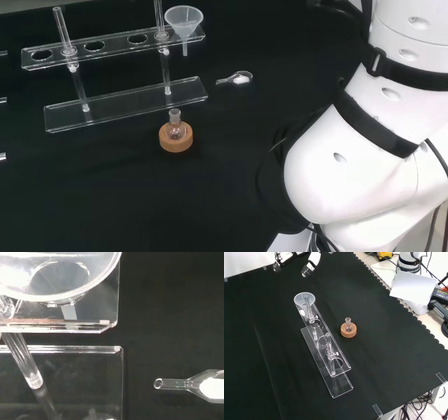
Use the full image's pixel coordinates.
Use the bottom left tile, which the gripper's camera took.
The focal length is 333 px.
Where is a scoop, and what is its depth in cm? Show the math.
Pixel: (217, 386)
Edge pixels: (202, 398), (204, 371)
Size in pixels = sqrt((204 - 202)**2 + (398 - 371)**2) = 27 px
Physical size ~ 3.0 cm
Distance from the camera = focal length * physical size / size in pixels = 333 * 3.0 / 27 = 37.0 cm
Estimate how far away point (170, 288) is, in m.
0.47
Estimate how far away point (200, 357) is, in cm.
40.7
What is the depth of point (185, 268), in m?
0.50
